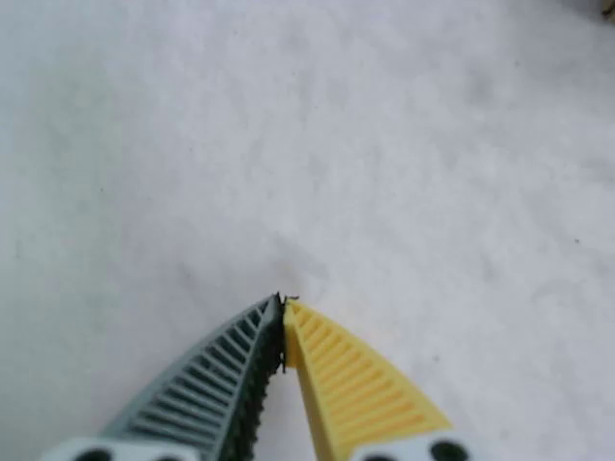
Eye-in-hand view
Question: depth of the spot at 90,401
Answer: 148 millimeters

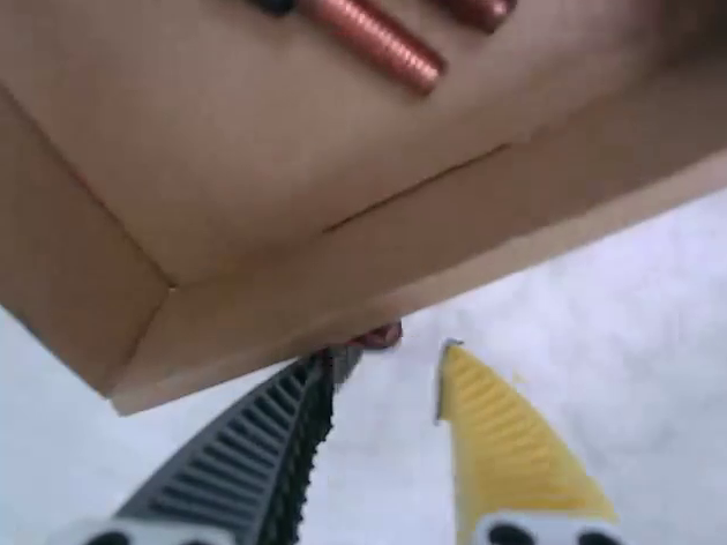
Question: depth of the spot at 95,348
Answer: 133 millimeters

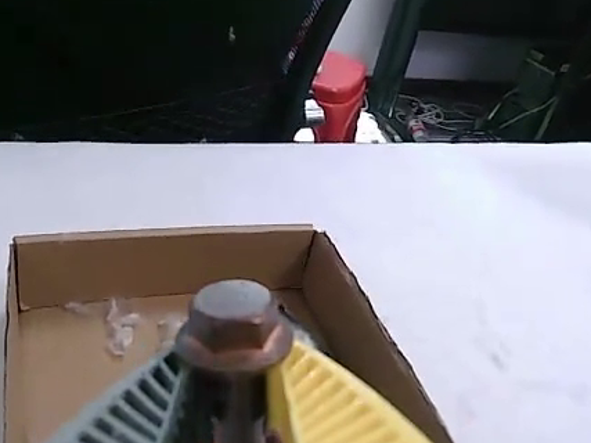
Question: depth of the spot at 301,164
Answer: 460 millimeters

